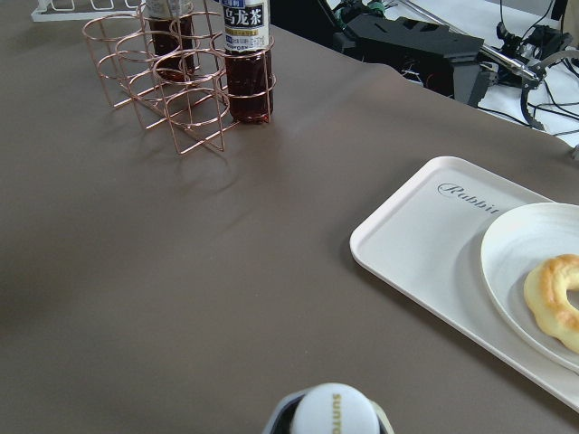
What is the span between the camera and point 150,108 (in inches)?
25.93

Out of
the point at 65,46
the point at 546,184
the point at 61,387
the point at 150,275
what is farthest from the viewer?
the point at 65,46

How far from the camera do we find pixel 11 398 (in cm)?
35.8

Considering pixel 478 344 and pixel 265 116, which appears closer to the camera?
pixel 478 344

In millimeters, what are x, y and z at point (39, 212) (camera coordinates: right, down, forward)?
(-306, -4, 509)

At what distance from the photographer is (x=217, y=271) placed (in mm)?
445

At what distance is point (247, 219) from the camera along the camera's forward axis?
0.495 meters

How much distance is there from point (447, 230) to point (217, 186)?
0.929 feet

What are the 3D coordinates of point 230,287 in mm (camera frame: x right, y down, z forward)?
(-62, 74, 432)

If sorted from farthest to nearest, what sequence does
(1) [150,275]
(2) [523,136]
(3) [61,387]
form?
(2) [523,136] → (1) [150,275] → (3) [61,387]

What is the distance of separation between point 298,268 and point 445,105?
0.386 m

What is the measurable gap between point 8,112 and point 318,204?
52.3 centimetres

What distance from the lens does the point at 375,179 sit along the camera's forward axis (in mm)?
538

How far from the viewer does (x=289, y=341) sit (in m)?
0.391

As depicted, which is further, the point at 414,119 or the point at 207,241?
the point at 414,119

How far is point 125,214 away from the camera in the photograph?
503mm

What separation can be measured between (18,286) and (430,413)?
1.377 ft

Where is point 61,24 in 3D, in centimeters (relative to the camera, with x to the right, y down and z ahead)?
(-48.2, -40.3, 87.8)

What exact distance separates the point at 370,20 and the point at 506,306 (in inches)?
24.74

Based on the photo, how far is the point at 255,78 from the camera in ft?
1.875

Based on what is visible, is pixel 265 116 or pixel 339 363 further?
pixel 265 116

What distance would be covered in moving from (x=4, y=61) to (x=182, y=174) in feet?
1.643

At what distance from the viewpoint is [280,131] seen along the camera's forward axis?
2.004 feet
